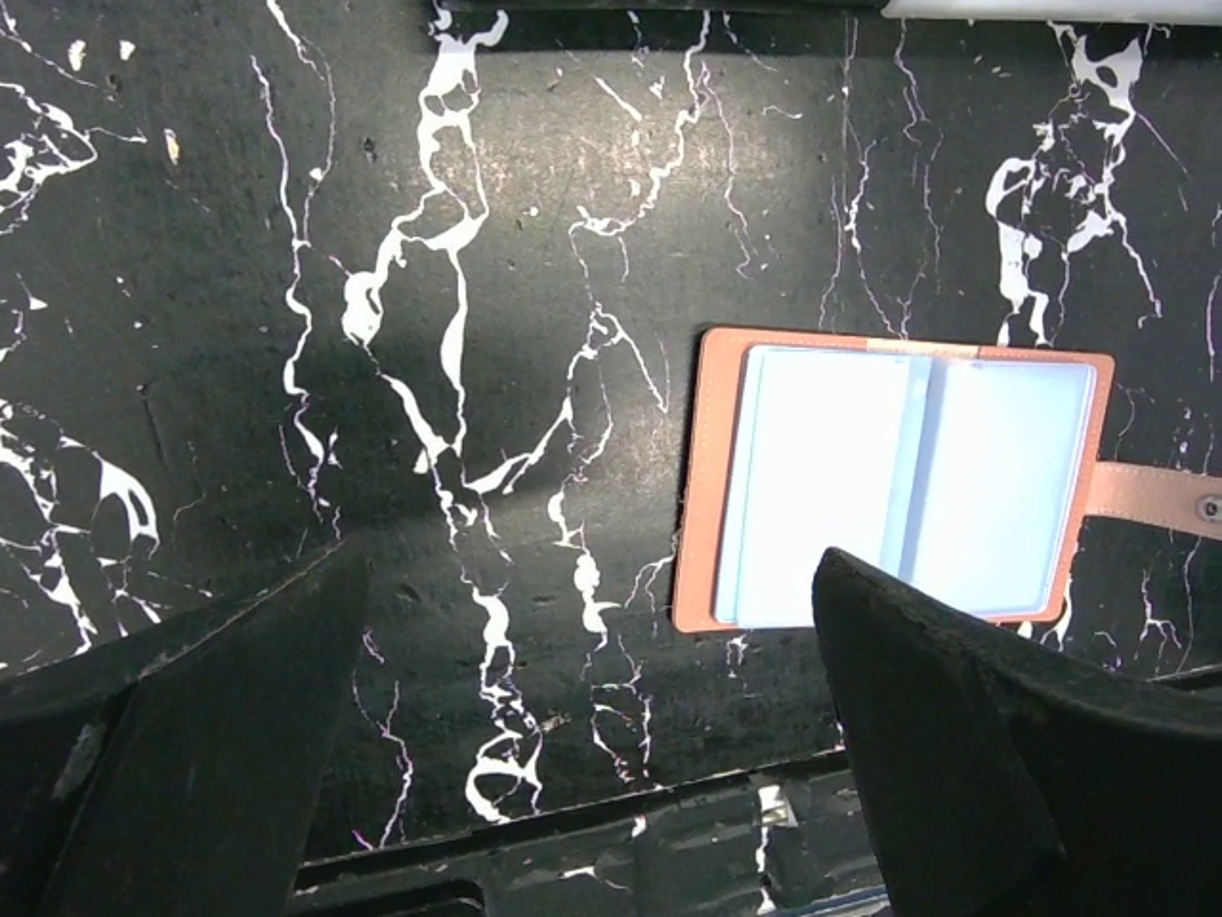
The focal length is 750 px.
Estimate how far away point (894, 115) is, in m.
0.237
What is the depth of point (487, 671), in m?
0.253
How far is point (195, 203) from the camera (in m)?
0.203
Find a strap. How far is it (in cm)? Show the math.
Pixel: (1180, 501)
Opposite edges: (1152, 525), (1163, 470)
Apparent size = √((1163 - 1152)² + (525 - 470)²) = 56 px
True size ≈ 2.0 cm
Depth = focal length · true size / apparent size = 750 · 2.0 / 56 = 26.8 cm
